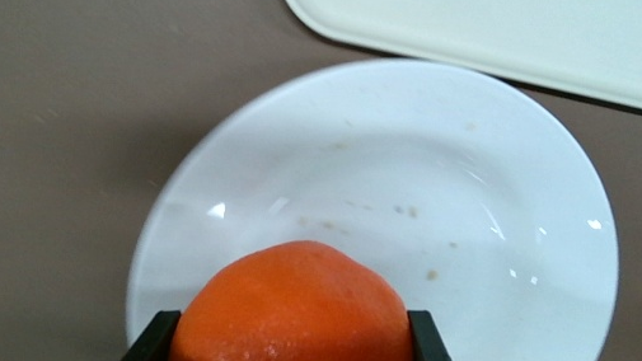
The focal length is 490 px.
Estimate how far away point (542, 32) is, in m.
0.239
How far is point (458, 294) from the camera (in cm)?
26.0
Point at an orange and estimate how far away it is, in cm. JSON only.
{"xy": [293, 354], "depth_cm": 12.5}
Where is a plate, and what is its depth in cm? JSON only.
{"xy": [420, 167], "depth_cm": 24.2}
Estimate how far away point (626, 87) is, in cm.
25.1
